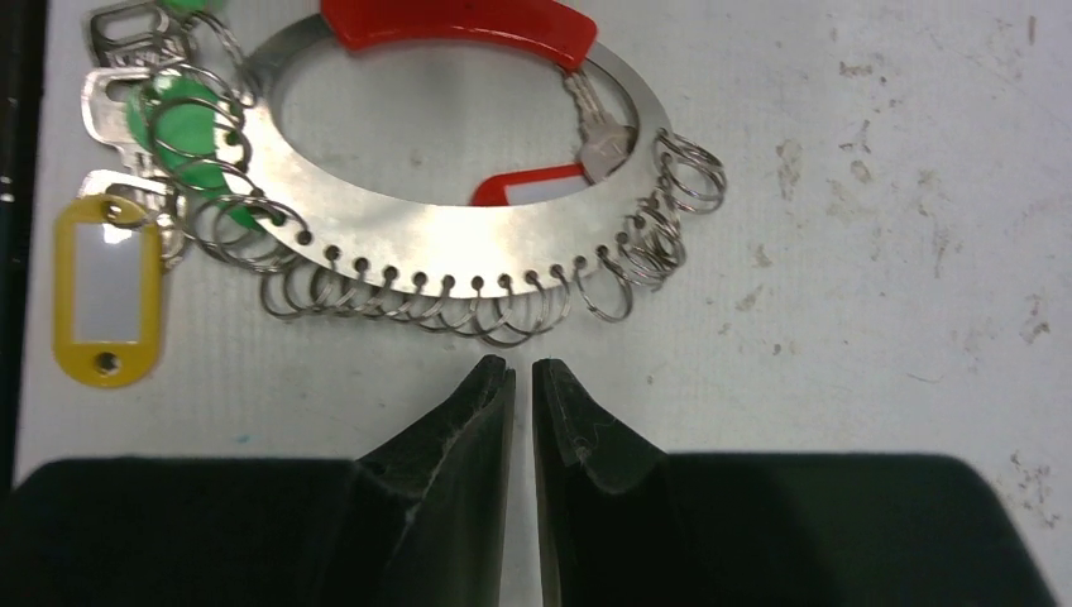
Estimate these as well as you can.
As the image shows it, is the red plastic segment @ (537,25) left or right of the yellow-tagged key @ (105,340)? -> right
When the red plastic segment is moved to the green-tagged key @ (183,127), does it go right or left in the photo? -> left
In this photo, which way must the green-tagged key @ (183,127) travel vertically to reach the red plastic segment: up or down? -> up
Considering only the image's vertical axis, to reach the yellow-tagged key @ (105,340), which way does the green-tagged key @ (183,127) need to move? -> down
